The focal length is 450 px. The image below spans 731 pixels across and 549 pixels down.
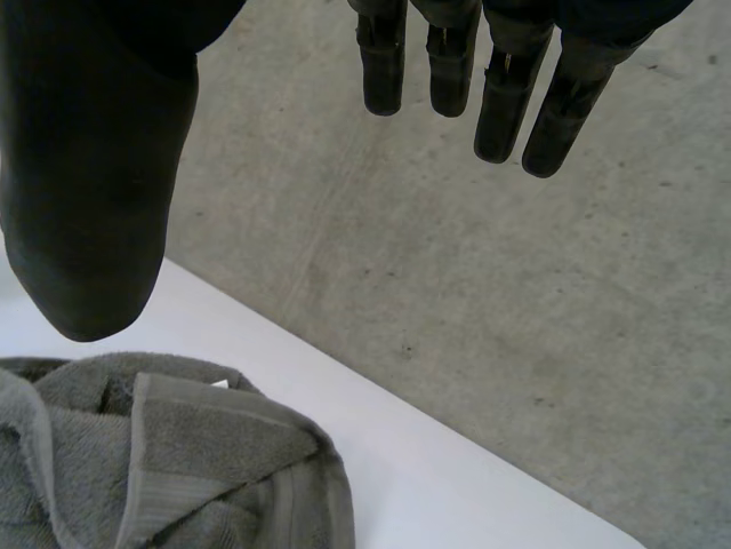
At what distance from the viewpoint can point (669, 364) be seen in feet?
1.951

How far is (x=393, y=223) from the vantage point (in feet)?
2.223

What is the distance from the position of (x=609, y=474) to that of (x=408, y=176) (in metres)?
0.514

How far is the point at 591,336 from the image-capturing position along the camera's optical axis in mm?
618

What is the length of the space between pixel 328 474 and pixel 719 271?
21.33 inches

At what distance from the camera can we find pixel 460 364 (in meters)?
0.676

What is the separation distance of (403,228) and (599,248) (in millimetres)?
268

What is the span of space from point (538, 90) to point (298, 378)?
1.685 feet

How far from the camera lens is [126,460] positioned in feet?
0.939

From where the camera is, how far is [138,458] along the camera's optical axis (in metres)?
0.286

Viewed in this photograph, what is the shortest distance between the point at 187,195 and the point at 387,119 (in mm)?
367

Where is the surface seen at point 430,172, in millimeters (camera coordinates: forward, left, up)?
(653, -99, 143)

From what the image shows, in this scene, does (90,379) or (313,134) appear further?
(313,134)

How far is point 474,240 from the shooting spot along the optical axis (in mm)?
647

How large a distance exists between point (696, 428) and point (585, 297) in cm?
22.4

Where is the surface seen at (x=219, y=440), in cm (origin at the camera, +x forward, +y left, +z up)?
(33.4, 10.6, -12.7)

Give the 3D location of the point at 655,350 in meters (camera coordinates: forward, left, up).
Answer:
(0.598, -0.393, -0.107)

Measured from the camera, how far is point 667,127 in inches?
22.11

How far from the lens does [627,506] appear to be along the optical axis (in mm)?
632
